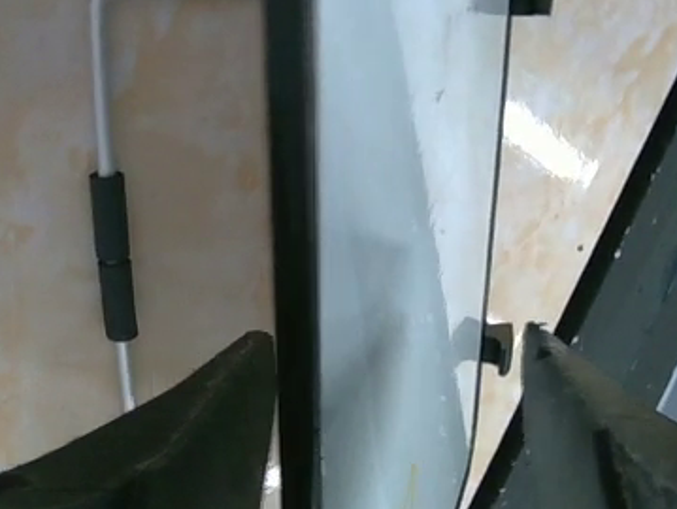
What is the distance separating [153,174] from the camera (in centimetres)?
23.9

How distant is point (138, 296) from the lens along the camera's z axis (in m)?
0.250

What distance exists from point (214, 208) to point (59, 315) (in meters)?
0.060

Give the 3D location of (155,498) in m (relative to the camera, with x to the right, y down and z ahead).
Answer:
(-0.020, 0.026, 0.081)

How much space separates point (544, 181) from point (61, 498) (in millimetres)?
310

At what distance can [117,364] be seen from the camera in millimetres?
253

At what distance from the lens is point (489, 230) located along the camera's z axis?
1.086 feet

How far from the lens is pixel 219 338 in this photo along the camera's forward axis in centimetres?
27.3

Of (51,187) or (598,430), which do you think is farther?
(51,187)

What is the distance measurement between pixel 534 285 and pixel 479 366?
1.98 inches

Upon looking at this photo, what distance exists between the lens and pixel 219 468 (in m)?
0.103

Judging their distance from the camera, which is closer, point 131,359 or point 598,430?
point 598,430

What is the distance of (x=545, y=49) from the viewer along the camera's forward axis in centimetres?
32.2

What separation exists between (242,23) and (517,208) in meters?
0.164

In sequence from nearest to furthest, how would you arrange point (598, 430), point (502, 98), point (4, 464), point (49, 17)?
point (598, 430) → point (49, 17) → point (4, 464) → point (502, 98)

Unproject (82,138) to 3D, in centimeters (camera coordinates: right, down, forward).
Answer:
(-7.6, -3.4, 22.3)

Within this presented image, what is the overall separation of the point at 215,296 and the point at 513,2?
0.531 ft

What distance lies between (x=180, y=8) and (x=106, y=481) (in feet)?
0.593

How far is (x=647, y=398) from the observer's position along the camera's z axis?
0.464 m

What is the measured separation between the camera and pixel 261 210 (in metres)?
0.266

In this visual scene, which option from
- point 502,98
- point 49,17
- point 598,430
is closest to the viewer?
point 598,430

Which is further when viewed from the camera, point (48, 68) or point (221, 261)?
point (221, 261)

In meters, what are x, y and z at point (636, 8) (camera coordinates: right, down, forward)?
(0.145, -0.120, 0.348)
